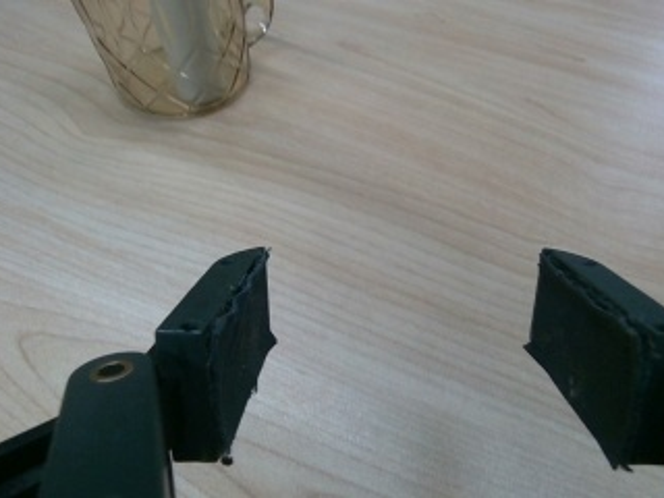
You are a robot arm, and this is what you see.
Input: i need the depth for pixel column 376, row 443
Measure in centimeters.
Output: 14.5 cm.
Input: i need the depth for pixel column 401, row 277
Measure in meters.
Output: 0.181 m.
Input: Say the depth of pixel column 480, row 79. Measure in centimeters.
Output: 25.5 cm.
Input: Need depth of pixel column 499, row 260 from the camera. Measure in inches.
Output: 7.3 in.
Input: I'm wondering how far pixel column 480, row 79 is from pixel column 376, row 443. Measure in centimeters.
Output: 20.7 cm.
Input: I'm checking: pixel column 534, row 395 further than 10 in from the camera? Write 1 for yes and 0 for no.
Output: 0
